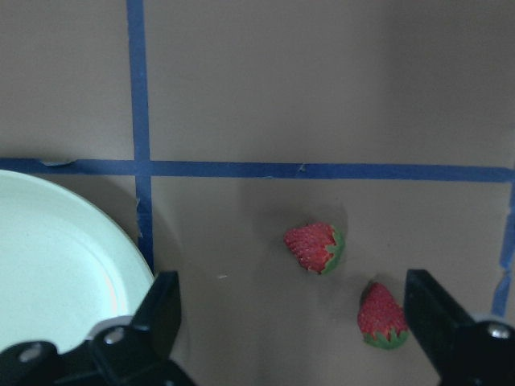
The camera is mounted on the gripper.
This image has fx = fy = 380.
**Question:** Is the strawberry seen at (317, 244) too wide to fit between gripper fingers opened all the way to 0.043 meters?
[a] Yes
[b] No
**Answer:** [b]

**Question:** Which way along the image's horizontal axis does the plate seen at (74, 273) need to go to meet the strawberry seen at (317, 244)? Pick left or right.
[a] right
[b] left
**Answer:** [a]

